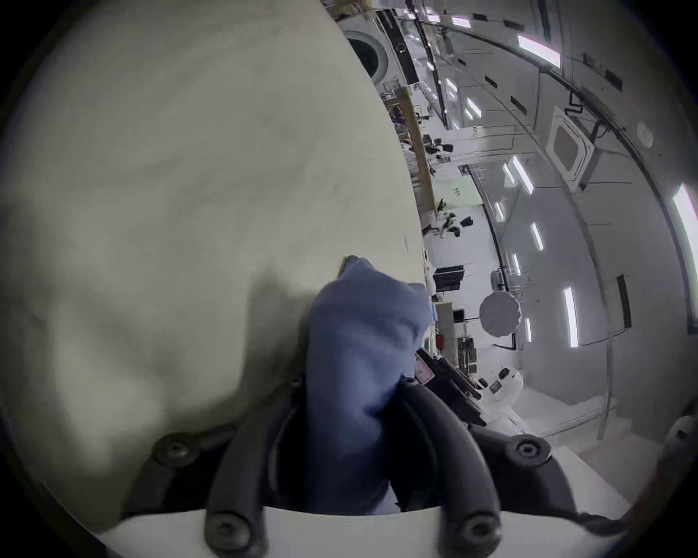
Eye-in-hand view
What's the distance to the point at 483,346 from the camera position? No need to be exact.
I'd say 7.4 m.
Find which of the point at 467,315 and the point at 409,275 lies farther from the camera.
My answer is the point at 467,315.
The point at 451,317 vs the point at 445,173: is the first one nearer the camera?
Yes.
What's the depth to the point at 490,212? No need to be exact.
Maybe 7.6 m.
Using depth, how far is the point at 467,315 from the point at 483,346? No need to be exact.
The distance is about 2.1 m.
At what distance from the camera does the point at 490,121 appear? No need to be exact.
The point at 490,121 sits about 4.5 m away.
